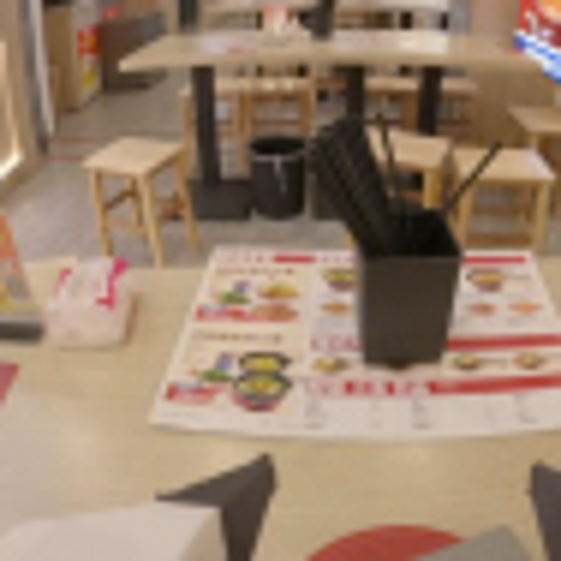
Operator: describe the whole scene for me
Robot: it looks like a casual restaurant seen from over a pale tabletop, with a printed sheet of food pictures lying on it. behind it there's another long table with wooden stools around it and a bin on the floor. the picture is quite blurry, and parts of the gripper poke in at the bottom.
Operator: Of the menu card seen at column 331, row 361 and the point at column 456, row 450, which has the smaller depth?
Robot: The point at column 456, row 450
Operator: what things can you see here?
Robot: there's a dark box with long thin sticks in it, a printed menu, a white and pink packet, wooden stools, tables and a black bin.
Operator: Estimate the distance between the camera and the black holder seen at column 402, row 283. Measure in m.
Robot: Approx. 0.438 meters
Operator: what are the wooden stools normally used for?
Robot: sitting on
